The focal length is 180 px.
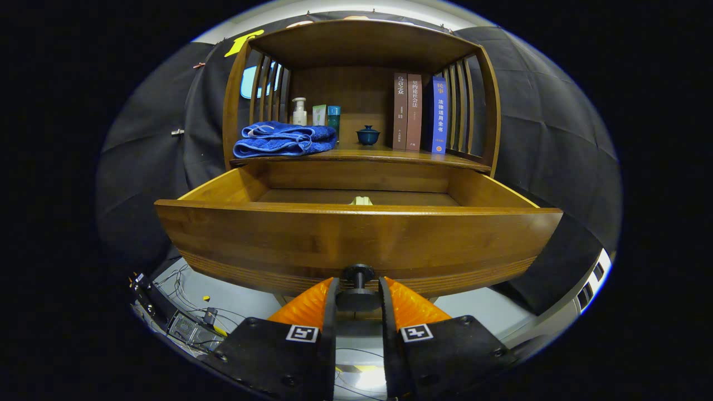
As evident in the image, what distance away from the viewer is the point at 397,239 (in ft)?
0.419

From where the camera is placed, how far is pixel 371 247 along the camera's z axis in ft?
0.428

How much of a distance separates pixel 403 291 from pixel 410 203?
0.933 feet

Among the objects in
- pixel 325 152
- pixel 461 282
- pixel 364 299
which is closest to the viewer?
pixel 364 299

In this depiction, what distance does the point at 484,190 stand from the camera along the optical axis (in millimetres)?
291

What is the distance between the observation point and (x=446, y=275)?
0.149m

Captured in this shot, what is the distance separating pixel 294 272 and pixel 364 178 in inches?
12.43

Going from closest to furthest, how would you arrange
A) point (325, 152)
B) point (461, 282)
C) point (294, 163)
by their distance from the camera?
point (461, 282), point (325, 152), point (294, 163)

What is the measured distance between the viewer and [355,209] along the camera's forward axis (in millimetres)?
121

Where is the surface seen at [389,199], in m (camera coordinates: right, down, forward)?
(0.061, -0.021, 0.387)

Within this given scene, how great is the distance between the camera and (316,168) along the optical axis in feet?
1.335

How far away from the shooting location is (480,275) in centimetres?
15.2

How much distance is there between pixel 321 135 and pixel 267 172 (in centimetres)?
19.3

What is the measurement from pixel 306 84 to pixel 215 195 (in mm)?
552

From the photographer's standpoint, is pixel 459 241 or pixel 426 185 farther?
pixel 426 185

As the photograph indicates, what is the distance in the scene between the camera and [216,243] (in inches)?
5.21

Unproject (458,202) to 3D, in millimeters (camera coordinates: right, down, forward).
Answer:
(228, -15, 384)

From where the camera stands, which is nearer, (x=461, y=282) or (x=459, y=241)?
(x=459, y=241)

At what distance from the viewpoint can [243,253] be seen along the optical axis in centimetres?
13.5

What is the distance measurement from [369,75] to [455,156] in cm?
44.4

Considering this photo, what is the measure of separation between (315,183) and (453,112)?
441mm

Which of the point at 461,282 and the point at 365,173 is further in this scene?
the point at 365,173

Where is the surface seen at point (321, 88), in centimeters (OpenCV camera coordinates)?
(-13.9, -48.7, 50.1)
